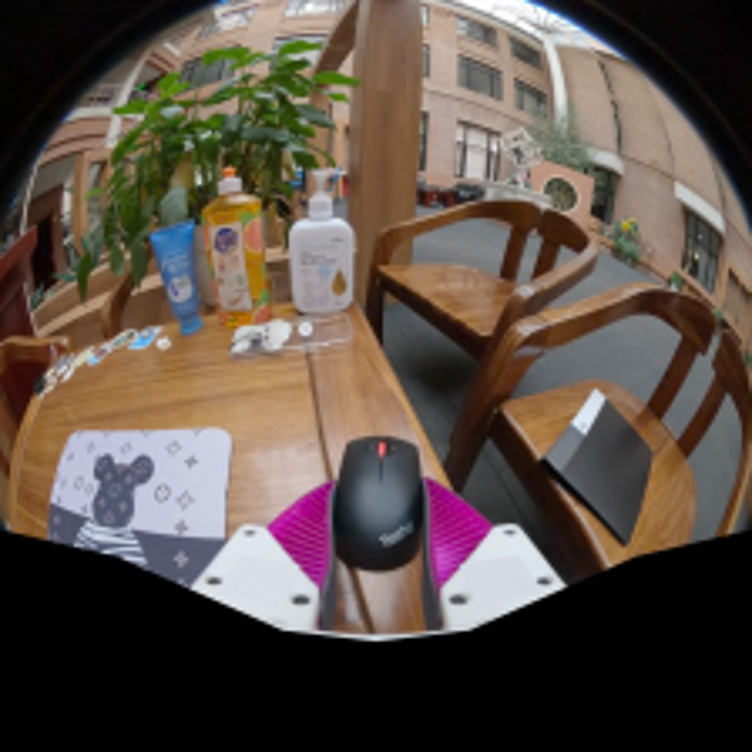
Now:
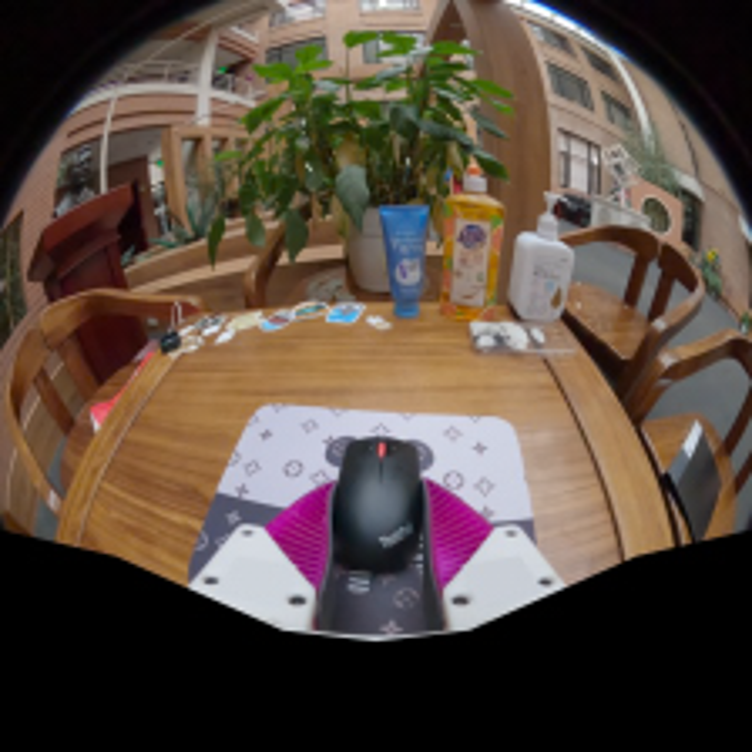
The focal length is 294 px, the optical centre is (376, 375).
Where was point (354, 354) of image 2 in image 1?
[133, 378]
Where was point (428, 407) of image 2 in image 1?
[164, 423]
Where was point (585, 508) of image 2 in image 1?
hidden
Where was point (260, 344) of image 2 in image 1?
[83, 378]
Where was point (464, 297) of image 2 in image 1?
[232, 303]
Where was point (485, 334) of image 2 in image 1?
[244, 338]
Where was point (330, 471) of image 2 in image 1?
[94, 484]
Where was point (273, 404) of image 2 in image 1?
[77, 431]
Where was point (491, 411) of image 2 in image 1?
[216, 421]
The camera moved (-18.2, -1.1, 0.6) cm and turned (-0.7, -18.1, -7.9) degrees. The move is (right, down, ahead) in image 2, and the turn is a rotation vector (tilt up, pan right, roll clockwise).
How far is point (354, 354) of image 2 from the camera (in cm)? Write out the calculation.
Match in image 1: (133, 378)
Lens distortion: too large to triangulate
Estimated depth ≈ 35.7 cm
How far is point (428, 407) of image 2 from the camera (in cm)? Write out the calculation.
Match in image 1: (164, 423)
Lens distortion: too large to triangulate
Estimated depth ≈ 28.2 cm
